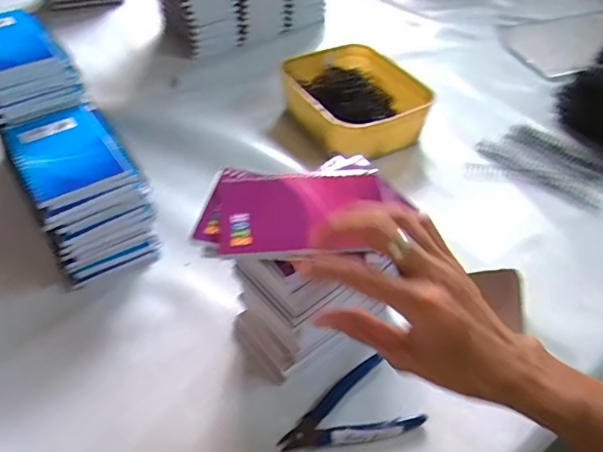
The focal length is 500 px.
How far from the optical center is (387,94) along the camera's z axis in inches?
28.81

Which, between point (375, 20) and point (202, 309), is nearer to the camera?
point (202, 309)

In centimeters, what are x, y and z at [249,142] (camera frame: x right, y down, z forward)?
(-7.1, -11.3, 67.6)

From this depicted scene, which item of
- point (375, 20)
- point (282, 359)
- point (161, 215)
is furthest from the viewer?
point (375, 20)

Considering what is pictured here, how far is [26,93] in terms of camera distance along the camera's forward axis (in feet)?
1.66

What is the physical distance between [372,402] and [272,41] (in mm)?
714

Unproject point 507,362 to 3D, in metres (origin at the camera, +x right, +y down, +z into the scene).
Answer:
(0.117, 0.078, 0.281)

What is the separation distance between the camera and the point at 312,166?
26.62 inches

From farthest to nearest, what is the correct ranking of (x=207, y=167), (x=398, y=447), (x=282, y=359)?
(x=207, y=167) > (x=282, y=359) > (x=398, y=447)

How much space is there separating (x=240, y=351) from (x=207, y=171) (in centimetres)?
26.5

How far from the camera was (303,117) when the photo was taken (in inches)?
27.13

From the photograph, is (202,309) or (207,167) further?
(207,167)

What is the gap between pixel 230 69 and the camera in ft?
2.82

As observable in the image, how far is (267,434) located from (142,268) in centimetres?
22.5

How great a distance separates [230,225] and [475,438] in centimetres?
25.9

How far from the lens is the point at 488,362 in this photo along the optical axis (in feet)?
0.91

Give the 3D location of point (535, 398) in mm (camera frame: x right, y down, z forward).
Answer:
(136, 100, 287)

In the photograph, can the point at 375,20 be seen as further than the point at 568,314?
Yes

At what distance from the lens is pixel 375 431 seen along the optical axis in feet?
1.31

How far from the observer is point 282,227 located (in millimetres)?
370

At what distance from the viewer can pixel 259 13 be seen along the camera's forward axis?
87.9cm

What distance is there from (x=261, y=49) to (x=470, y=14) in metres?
0.45

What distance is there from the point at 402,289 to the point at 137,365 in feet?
0.95
